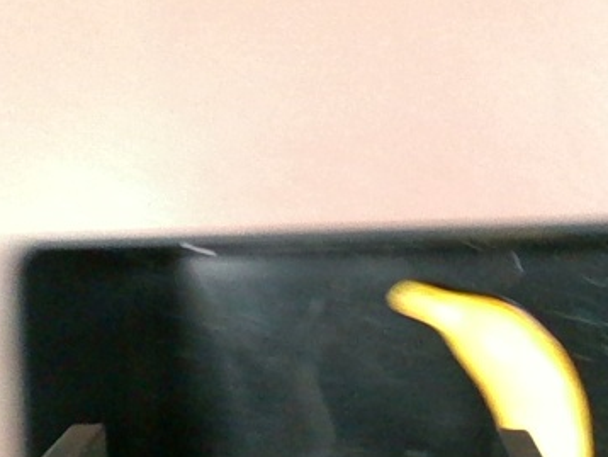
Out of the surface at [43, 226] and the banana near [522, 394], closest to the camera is the banana near [522, 394].
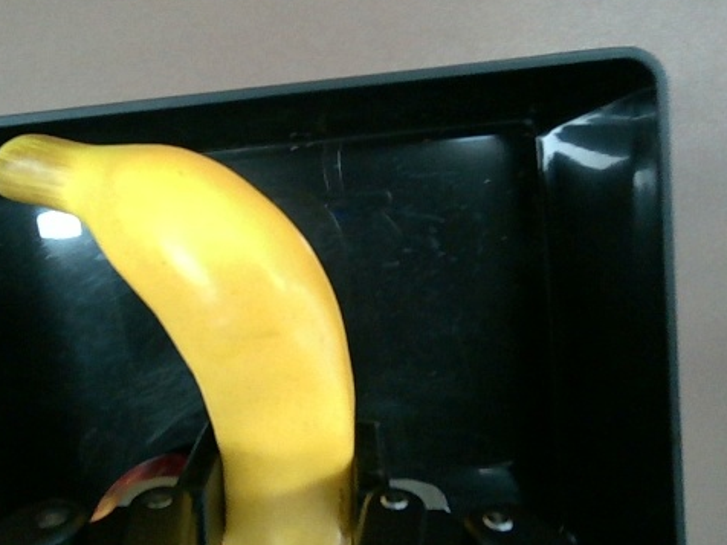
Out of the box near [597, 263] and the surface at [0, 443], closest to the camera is the box near [597, 263].
